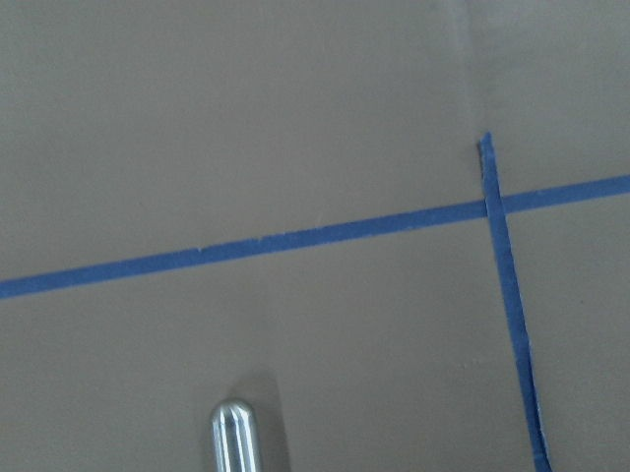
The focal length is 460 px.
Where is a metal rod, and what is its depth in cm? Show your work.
Location: (235, 439)
Edges: (213, 439), (257, 434)
Span in pixels = √((257 − 213)² + (439 − 434)²) = 44 px
Actual span ≈ 2.4 cm
Distance from the camera = focal length × actual span / span in pixels = 460 × 2.4 / 44 = 25.1 cm
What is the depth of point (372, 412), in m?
0.251
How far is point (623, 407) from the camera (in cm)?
24.8
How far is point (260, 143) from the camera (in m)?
0.260
